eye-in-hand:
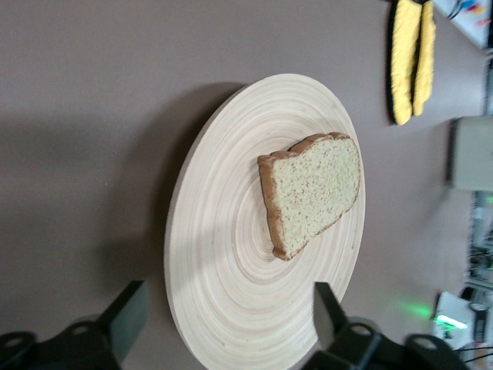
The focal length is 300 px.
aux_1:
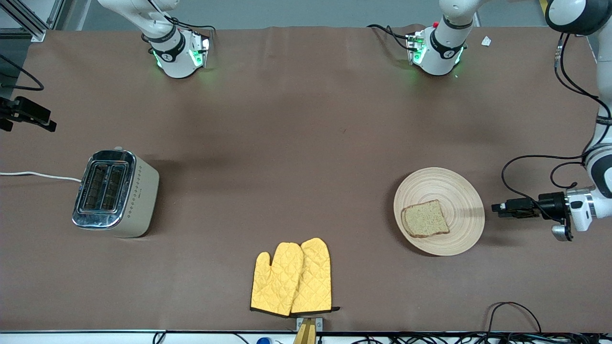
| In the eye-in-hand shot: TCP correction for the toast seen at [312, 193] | right: 0.080 m / up: 0.042 m |
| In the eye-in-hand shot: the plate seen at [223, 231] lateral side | left |
